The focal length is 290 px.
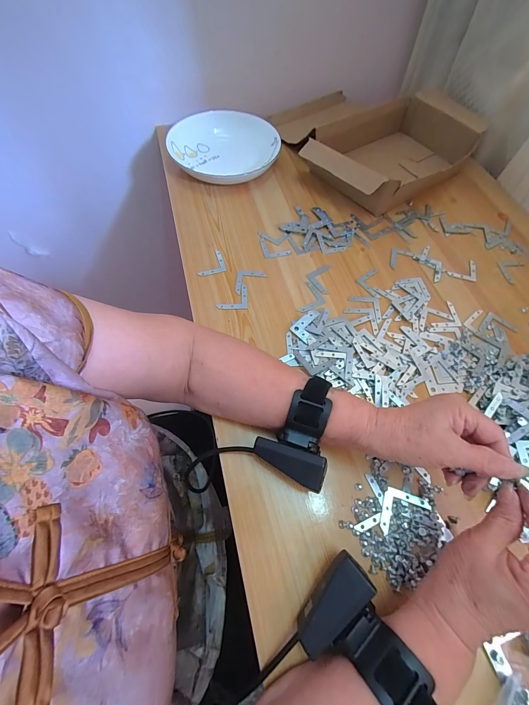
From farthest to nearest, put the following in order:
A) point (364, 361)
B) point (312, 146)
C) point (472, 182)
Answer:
point (472, 182) > point (312, 146) > point (364, 361)

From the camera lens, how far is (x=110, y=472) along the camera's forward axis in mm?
186

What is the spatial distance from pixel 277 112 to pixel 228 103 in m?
0.155

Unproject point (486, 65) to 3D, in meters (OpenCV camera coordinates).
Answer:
(0.418, -0.542, 0.539)

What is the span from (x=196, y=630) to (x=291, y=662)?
0.175 m

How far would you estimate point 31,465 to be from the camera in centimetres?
15.0

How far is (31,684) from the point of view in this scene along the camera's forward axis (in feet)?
0.398

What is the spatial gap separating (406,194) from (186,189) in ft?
1.239

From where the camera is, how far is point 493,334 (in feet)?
1.281

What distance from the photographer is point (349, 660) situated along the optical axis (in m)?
0.208

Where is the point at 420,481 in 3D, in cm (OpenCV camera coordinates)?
(16.3, 13.4, 29.9)

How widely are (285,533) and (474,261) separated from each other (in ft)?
1.585

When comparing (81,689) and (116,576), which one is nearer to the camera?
(81,689)

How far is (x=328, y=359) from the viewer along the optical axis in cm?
35.3

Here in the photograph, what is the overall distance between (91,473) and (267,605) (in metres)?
0.199

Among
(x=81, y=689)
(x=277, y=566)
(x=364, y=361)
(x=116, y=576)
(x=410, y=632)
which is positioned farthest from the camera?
(x=364, y=361)

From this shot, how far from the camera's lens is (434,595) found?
0.682 feet

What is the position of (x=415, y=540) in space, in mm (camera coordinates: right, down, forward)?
(144, 179, 273)

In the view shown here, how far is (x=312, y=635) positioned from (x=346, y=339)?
0.288 m

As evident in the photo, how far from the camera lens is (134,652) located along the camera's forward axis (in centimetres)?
15.9

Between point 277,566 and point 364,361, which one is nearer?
point 277,566

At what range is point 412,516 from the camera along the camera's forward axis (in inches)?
11.09

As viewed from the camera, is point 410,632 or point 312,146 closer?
point 410,632
